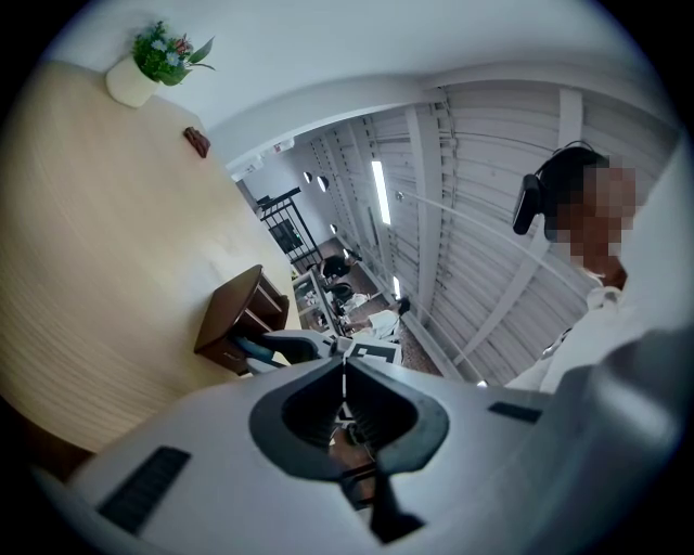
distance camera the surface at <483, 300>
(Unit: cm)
230.4 cm.
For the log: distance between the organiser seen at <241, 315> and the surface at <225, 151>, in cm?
138.6 cm.
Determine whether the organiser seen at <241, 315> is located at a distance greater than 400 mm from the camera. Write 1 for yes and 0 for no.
0
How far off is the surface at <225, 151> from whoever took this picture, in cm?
85.2 cm.
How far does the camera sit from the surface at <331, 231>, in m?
4.928 m.
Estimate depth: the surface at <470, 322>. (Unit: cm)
285.9 cm.
